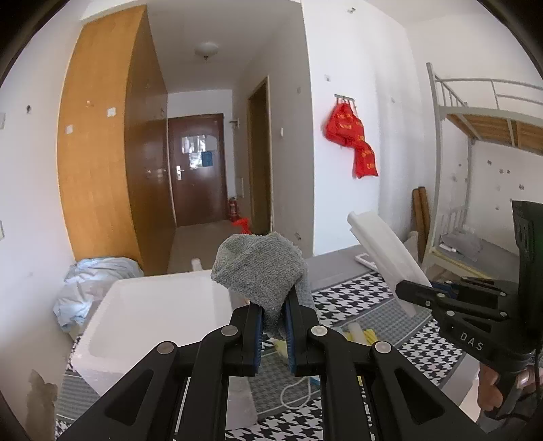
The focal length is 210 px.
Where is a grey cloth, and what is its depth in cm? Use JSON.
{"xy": [261, 268], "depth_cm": 10.8}
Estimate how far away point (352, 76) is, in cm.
124.8
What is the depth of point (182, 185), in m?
3.421
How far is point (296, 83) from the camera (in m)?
1.332
